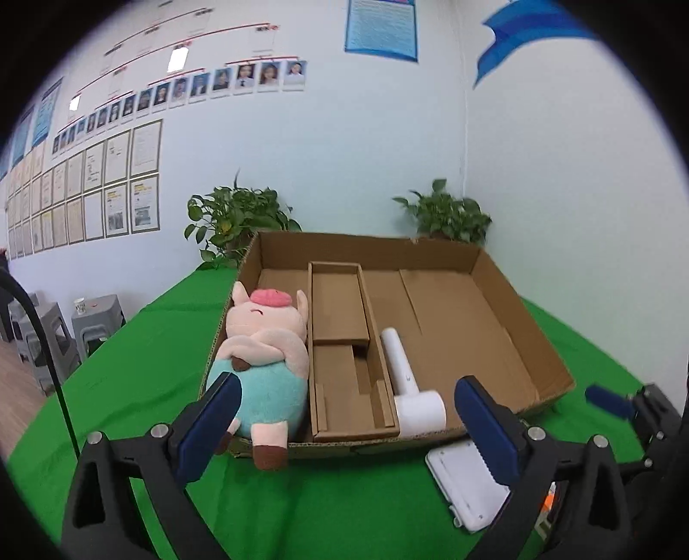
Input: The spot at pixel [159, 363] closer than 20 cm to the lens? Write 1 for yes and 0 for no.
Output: 0
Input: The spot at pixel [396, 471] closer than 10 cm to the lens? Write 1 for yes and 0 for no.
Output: 0
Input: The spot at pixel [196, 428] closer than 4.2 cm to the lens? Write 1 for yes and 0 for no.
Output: 0
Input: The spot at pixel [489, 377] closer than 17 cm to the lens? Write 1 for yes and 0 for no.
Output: 0
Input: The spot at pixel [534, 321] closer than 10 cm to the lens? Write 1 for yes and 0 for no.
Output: 0
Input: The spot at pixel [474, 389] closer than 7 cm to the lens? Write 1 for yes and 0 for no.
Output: 0
